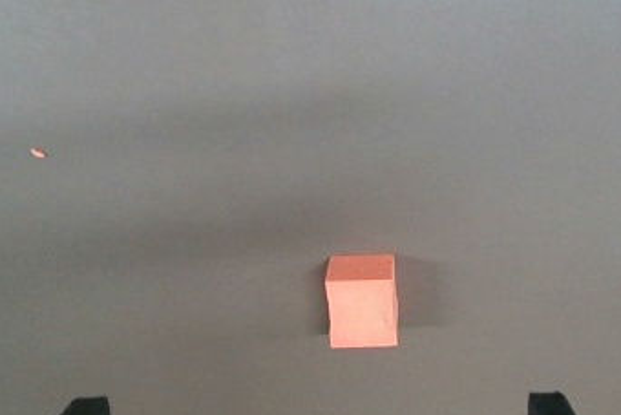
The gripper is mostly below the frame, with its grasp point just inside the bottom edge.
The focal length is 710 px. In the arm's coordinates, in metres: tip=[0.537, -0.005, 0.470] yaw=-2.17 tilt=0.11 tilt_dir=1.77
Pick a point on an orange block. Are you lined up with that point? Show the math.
Orange block: pixel (364, 302)
Going straight down, the gripper lands at: (392, 109)
Error right in the image: about -0.022 m
Error up in the image: about -0.157 m
Image right, in the arm's axes = (cos(yaw), sin(yaw)) = (cos(-2.17), sin(-2.17)) = (-0.564, -0.826)
Image up, in the arm's axes = (-sin(yaw), cos(yaw)) = (0.826, -0.564)
Move = error right * image right + error up * image up = -0.022 * (-0.564, -0.826) + (-0.157) * (0.826, -0.564) = (-0.117, 0.107) m
New position = tip + move = (0.537, -0.005) + (-0.117, 0.107) = (0.420, 0.102) m
Length of the move = sqrt((-0.117)^2 + 0.107^2) = 0.159 m
Lined up (within 0.02 m)? 0.159 >= 0.02, so no
